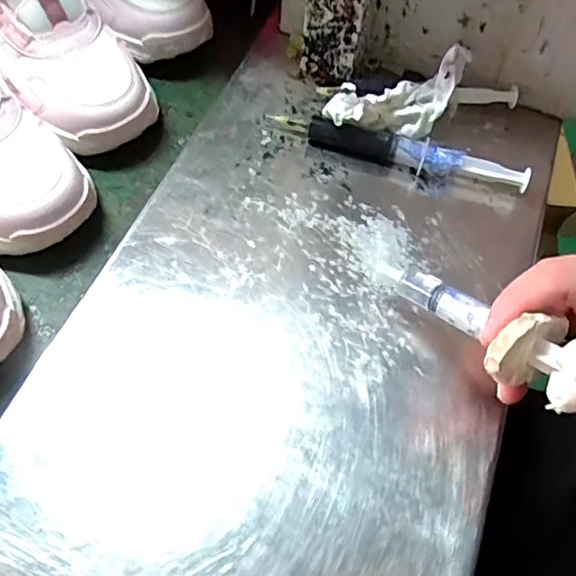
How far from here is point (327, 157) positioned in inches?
15.36

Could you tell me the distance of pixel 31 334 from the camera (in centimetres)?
34.3

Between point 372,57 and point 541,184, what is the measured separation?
15.6 centimetres

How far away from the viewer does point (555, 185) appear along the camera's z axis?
119.4cm

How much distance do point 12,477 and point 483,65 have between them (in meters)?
0.397

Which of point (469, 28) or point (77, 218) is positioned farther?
point (469, 28)

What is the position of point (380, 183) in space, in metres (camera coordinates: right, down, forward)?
(0.061, -0.069, 0.380)

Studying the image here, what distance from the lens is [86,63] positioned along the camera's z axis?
39.7 cm

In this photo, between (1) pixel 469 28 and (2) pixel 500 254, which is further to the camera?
(1) pixel 469 28

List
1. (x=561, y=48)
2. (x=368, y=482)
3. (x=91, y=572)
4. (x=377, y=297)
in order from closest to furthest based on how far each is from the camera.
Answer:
(x=91, y=572) → (x=368, y=482) → (x=377, y=297) → (x=561, y=48)

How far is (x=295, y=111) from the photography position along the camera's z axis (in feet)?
1.362

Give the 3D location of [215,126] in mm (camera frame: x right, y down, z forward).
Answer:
(-50, -111, 395)

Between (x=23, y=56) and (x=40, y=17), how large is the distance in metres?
0.028

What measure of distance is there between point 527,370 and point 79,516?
0.708 ft

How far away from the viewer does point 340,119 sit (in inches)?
14.73

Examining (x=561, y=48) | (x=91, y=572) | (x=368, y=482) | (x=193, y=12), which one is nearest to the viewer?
(x=91, y=572)

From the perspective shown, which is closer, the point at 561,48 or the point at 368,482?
the point at 368,482

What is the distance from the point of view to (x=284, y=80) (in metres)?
0.428

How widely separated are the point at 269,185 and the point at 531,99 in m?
0.209

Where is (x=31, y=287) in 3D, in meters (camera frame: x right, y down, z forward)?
(-0.161, 0.000, 0.362)

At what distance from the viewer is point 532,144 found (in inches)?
16.34

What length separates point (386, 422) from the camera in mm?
296

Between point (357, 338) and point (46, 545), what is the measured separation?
18.1 centimetres
